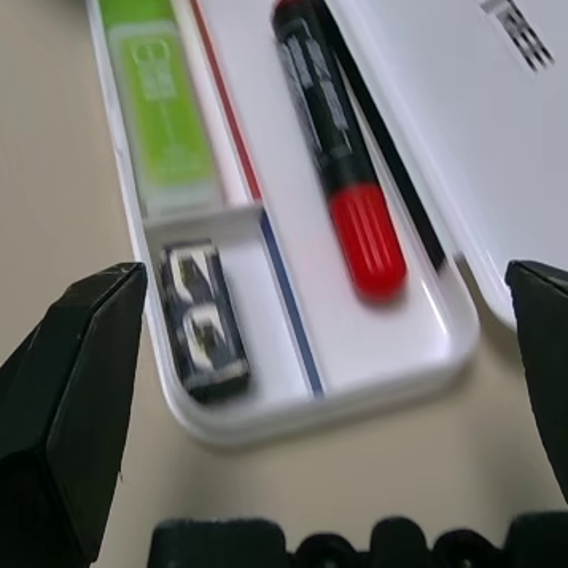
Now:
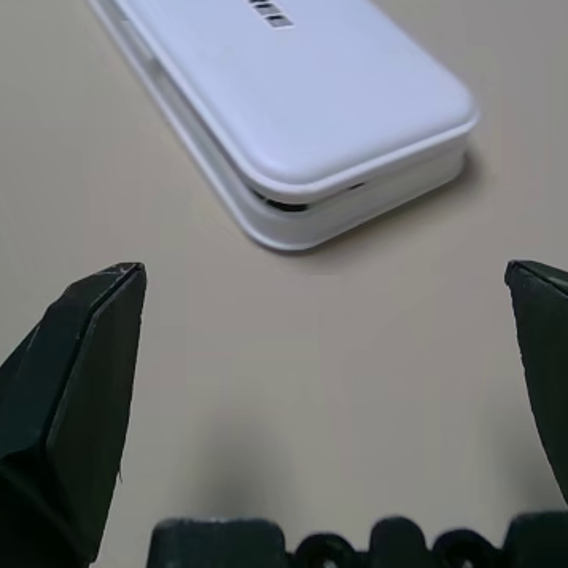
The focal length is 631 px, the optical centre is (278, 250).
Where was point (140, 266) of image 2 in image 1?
on the gripper
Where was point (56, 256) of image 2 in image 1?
out of view
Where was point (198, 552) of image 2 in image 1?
on the gripper
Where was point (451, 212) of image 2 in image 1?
[425, 429]
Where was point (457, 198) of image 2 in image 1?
[438, 409]
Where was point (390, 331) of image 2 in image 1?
out of view
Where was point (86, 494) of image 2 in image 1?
on the gripper
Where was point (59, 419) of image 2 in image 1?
on the gripper
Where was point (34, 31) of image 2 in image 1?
out of view
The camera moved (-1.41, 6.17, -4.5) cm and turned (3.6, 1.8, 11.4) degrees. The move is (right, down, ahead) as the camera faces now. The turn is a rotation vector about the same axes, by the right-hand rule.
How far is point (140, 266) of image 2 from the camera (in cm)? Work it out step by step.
Same point in image 1: it moves with the camera, so can't triangulate
Estimated depth ≈ 11.8 cm
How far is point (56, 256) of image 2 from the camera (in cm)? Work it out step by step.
Same point in image 1: out of view, so can't triangulate
Estimated depth ≈ 19.3 cm
